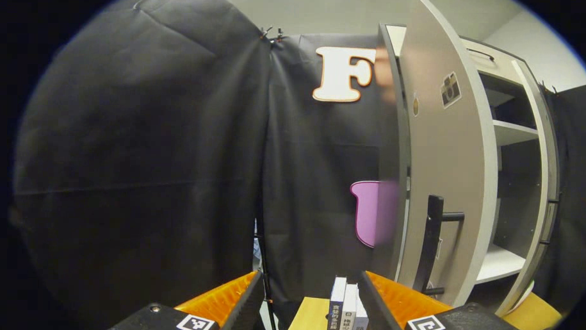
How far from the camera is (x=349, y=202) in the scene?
690 millimetres

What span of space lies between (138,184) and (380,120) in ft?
2.20

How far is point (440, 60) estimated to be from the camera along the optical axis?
0.551ft

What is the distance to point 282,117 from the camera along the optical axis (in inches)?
29.37

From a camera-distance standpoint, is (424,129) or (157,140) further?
(157,140)

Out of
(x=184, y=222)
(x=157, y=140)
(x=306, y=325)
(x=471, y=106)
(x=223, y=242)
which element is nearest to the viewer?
(x=471, y=106)

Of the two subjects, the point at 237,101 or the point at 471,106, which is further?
the point at 237,101

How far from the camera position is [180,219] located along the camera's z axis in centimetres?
34.0

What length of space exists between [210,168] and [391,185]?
0.41m

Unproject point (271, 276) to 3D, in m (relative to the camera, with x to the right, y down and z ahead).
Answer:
(-0.095, 0.480, 0.675)

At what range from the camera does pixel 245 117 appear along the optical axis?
0.59 meters

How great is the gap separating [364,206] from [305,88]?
555mm

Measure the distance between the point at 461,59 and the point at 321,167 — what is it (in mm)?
622

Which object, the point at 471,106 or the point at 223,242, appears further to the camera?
the point at 223,242

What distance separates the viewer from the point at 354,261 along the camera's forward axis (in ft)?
2.19

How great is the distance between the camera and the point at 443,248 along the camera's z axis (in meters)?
0.16

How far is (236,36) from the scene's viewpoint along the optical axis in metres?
0.54

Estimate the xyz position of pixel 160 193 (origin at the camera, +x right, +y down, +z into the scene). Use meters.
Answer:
(-0.236, 0.050, 0.304)

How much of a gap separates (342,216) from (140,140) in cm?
65.6

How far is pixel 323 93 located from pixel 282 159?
318 mm

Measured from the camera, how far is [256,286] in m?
0.11

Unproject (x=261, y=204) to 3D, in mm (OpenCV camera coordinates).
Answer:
(-111, 152, 694)

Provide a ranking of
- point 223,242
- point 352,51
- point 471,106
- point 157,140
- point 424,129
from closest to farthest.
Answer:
point 471,106 → point 424,129 → point 157,140 → point 223,242 → point 352,51
